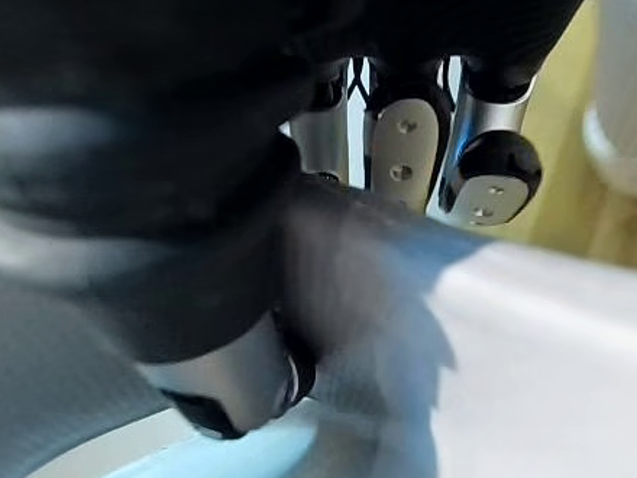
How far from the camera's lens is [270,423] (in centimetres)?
10.0

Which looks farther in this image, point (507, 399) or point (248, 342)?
point (507, 399)

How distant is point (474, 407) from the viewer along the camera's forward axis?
100mm

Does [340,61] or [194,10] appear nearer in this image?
[194,10]

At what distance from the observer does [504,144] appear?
4.04 inches

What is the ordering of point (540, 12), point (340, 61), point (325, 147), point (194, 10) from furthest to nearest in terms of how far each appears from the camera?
point (325, 147) → point (340, 61) → point (540, 12) → point (194, 10)

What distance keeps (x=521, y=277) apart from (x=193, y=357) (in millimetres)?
76

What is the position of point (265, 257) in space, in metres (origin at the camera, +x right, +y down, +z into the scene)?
(-0.008, 0.003, 0.065)

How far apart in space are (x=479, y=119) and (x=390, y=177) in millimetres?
29

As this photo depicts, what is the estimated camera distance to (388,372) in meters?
0.09

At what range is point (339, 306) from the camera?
0.286 ft

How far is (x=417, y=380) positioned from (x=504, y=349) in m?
0.02

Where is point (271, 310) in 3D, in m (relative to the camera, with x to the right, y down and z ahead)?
(-0.008, 0.012, 0.075)

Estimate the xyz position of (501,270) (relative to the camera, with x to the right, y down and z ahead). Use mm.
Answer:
(43, 7, 100)

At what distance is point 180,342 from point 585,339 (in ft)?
0.32

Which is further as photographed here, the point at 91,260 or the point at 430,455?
the point at 430,455

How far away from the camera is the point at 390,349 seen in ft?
0.30

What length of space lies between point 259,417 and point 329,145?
0.216 ft

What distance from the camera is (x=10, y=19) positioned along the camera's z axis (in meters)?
0.04

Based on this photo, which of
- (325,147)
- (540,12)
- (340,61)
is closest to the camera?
(540,12)

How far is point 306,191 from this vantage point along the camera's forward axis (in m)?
0.09

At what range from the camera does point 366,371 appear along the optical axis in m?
0.09

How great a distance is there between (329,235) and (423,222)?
0.084 ft
